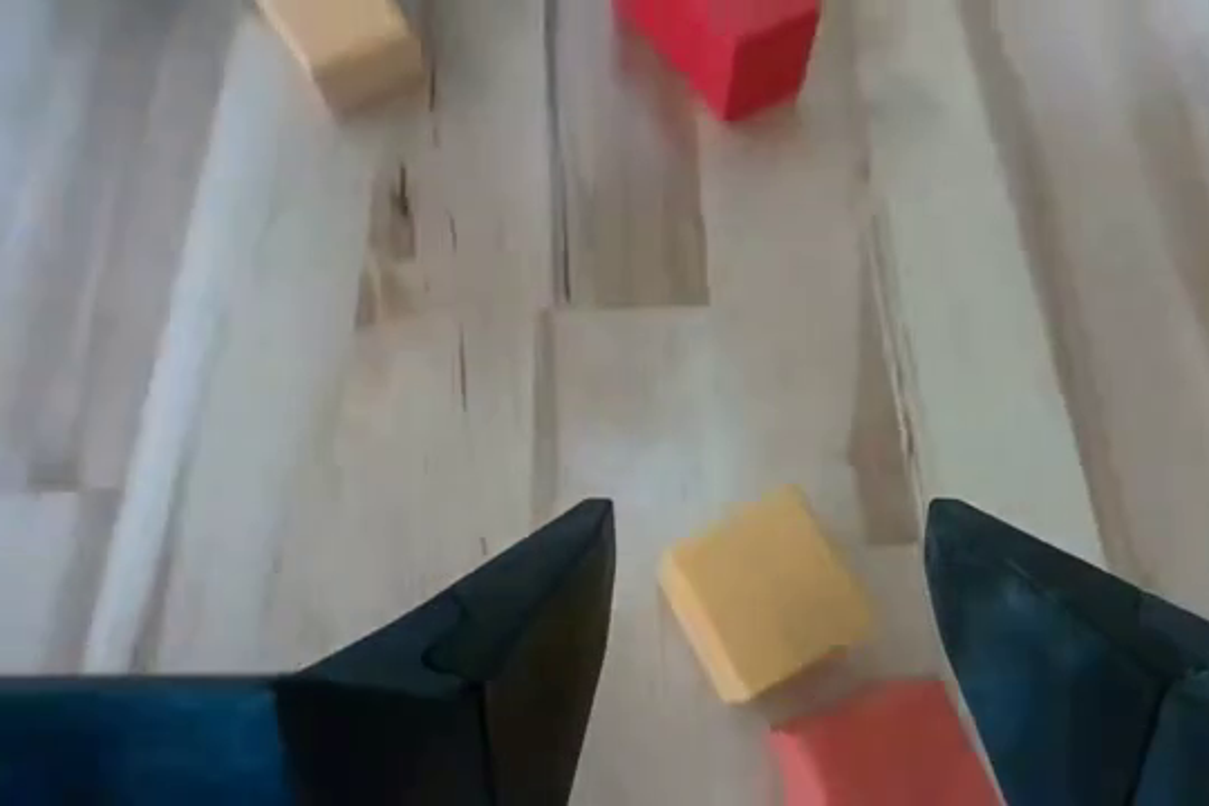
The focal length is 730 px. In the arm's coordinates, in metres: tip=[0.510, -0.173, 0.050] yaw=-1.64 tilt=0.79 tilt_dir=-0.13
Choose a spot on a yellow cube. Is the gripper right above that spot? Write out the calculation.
Yellow cube: pixel (762, 594)
Where the gripper would land: (756, 578)
Gap right in the image ≈ 0.001 m
Gap up in the image ≈ -0.003 m
Image right, in the arm's axes = (cos(yaw), sin(yaw)) = (cos(-1.64), sin(-1.64)) = (-0.069, -0.998)
Image up, in the arm's axes = (-sin(yaw), cos(yaw)) = (0.998, -0.069)
Move = gap right × image right + gap up × image up = 0.001 × (-0.069, -0.998) + (-0.003) × (0.998, -0.069) = (-0.003, -0.001) m
New position = tip + move = (0.510, -0.173) + (-0.003, -0.001) = (0.507, -0.174) m
Distance to move = √((-0.003)² + (-0.001)²) = 0.003 m
Lined up (within 0.02 m)? 0.003 < 0.02, so yes
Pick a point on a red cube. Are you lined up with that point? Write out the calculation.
Red cube: pixel (889, 751)
Where the gripper would land: (756, 578)
Gap right in the image ≈ 0.020 m
Gap up in the image ≈ -0.030 m
Image right, in the arm's axes = (cos(yaw), sin(yaw)) = (cos(-1.64), sin(-1.64)) = (-0.069, -0.998)
Image up, in the arm's axes = (-sin(yaw), cos(yaw)) = (0.998, -0.069)
Move = gap right × image right + gap up × image up = 0.020 × (-0.069, -0.998) + (-0.030) × (0.998, -0.069) = (-0.031, -0.018) m
New position = tip + move = (0.510, -0.173) + (-0.031, -0.018) = (0.479, -0.191) m
Distance to move = √((-0.031)² + (-0.018)²) = 0.036 m
Lined up (within 0.02 m)? 0.036 ≥ 0.02, so no
